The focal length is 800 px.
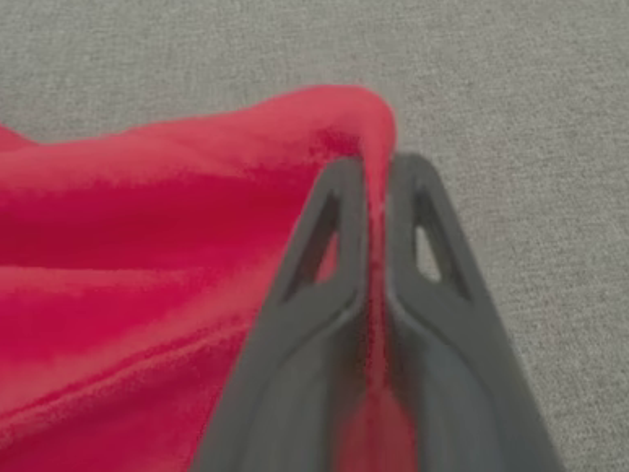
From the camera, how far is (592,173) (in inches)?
9.22

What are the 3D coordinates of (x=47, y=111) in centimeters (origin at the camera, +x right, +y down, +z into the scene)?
(-8.5, -4.1, 26.6)

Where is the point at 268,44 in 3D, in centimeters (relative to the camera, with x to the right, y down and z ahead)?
(-1.6, -6.8, 28.1)

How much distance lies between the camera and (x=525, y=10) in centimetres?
28.6

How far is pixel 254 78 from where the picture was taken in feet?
0.882

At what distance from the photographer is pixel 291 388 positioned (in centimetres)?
7.3

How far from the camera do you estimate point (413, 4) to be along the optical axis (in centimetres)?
29.4

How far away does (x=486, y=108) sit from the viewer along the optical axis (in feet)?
0.832

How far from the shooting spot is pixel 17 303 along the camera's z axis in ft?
0.606

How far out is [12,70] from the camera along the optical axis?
11.15 inches

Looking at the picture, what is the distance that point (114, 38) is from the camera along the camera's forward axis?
291mm
